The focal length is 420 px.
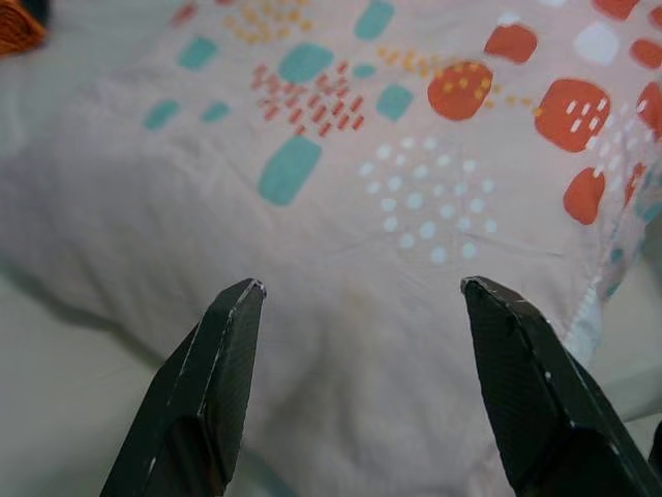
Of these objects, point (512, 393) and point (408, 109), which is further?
point (408, 109)

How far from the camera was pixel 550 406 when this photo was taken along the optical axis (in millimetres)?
70

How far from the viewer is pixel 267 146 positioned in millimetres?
212

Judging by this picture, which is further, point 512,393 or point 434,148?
point 434,148

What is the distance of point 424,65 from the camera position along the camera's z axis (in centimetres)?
22.0

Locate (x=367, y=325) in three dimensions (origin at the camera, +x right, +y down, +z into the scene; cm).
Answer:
(1.5, 3.5, 18.4)

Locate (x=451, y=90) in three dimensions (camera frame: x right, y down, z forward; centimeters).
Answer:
(5.9, -7.8, 21.2)

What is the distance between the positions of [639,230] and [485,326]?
0.17 m

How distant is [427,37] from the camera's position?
227 millimetres

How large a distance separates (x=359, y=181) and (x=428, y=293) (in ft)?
0.20

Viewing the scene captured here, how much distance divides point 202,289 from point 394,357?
9.9cm

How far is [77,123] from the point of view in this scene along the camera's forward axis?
257 millimetres

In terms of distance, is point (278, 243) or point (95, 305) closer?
point (278, 243)

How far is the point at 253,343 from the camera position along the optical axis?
10.4cm

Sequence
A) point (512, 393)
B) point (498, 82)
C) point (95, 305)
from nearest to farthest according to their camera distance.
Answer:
point (512, 393) < point (498, 82) < point (95, 305)

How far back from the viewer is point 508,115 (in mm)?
204

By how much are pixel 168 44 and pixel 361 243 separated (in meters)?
0.20

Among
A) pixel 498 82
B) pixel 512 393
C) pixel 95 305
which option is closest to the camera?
pixel 512 393

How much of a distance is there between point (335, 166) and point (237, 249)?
0.06 meters

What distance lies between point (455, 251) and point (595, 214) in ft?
0.23

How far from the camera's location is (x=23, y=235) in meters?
0.27

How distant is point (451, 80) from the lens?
0.21 m

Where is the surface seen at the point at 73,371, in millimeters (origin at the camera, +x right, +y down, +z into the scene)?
(-175, 84, 282)
